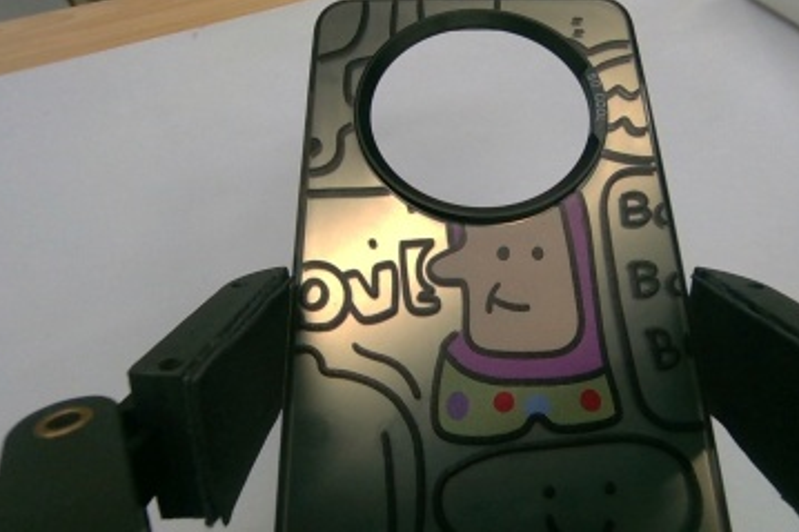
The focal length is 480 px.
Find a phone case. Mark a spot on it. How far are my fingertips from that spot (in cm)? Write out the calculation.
Where the fingertips would meet: pixel (477, 297), depth ≈ 11.4 cm
Phone case: pixel (492, 404), depth ≈ 7.9 cm
Ahead = object depth − fingertip depth = 7.9 − 11.4 = -3.5 cm
Right of the fingertips ≈ 0.0 cm
Down from the fingertips ≈ 1.5 cm
Straight-line distance = √(ahead² + right² + down²) = √((-3.5)² + 0.0² + 1.5²) = 3.8 cm
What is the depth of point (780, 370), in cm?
7.0
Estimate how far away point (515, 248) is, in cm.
8.8
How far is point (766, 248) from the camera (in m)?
0.23
